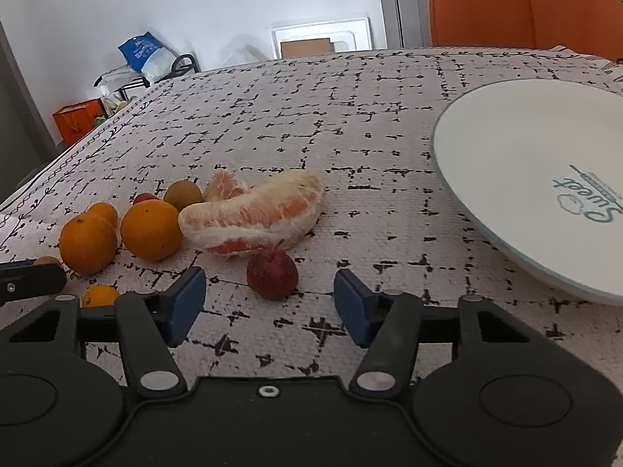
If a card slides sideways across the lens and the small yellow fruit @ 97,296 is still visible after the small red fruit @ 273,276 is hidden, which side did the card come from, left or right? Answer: Right.
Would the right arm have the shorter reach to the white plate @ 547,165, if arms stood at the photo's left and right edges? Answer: Yes.
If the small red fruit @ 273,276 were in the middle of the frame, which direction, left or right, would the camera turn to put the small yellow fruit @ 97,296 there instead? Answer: Left.
